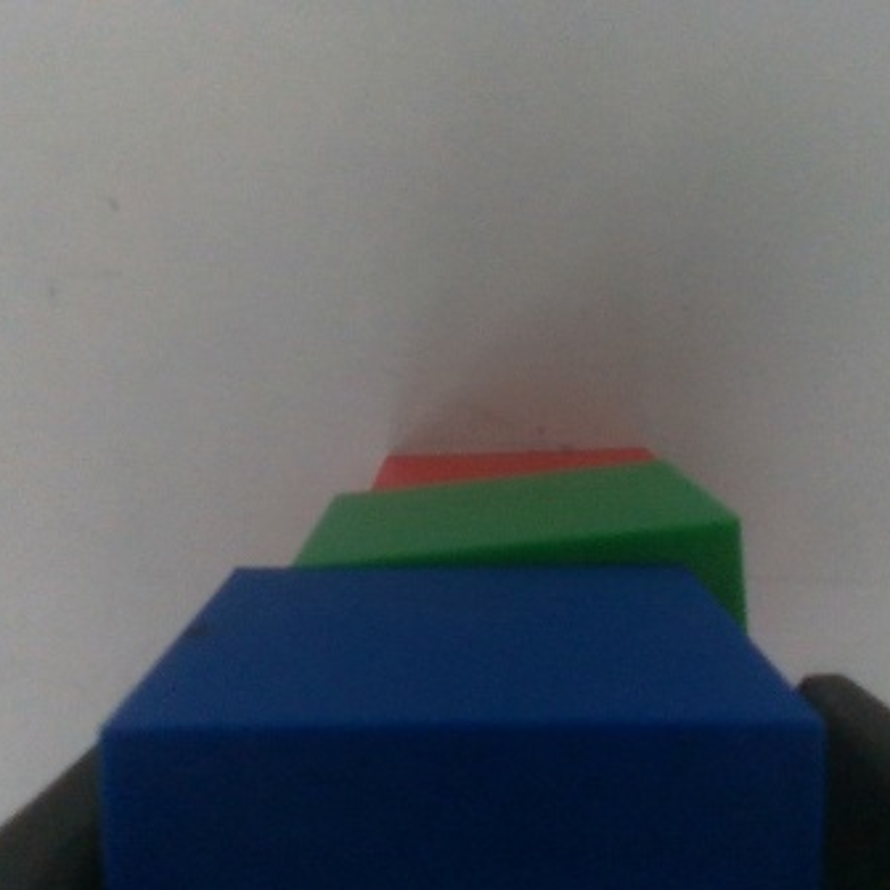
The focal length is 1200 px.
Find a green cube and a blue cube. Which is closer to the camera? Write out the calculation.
Green cube: pixel (610, 515), depth ≈ 15.2 cm
Blue cube: pixel (446, 758), depth ≈ 9.1 cm
Depths: 9.1 < 15.2
Closer: blue cube
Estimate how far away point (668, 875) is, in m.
0.090
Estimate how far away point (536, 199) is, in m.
0.216
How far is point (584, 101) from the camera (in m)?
0.215
